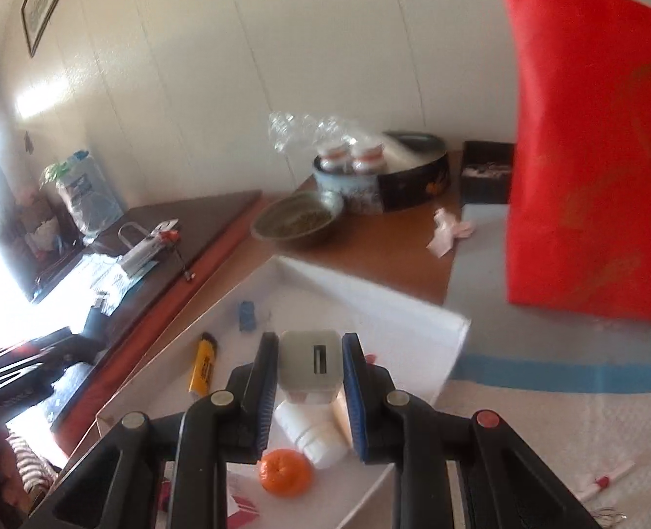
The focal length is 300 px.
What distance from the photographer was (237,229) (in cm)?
78.0

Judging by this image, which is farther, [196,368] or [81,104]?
[81,104]

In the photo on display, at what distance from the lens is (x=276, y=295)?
0.38m

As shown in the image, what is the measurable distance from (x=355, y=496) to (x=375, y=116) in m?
0.69

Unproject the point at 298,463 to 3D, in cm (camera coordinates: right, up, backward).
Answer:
(-1.7, -14.4, -18.4)

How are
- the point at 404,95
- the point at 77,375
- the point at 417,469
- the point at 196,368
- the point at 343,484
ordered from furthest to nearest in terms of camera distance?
the point at 404,95 → the point at 77,375 → the point at 196,368 → the point at 343,484 → the point at 417,469

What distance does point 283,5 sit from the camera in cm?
50.6

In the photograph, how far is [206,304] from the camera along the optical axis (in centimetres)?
39.5

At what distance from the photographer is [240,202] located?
84.9 cm

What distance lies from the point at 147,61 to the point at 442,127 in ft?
3.14

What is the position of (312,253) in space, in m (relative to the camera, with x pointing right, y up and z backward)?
(-0.019, 0.015, -0.436)

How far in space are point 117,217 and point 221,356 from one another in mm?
1484

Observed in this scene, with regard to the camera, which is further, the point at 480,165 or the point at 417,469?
the point at 480,165

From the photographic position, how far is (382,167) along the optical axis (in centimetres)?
45.8

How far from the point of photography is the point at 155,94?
810mm

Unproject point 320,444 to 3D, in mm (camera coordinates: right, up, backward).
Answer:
(-2, -128, -187)

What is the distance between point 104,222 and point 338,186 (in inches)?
55.14

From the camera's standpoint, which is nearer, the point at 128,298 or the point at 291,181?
the point at 128,298

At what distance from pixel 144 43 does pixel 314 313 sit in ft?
3.45

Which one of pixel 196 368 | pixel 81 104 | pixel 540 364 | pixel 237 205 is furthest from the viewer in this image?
pixel 81 104

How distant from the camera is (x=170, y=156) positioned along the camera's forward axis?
984mm

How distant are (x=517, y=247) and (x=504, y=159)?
1.145 ft

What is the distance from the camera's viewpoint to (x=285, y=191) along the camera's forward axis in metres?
0.89
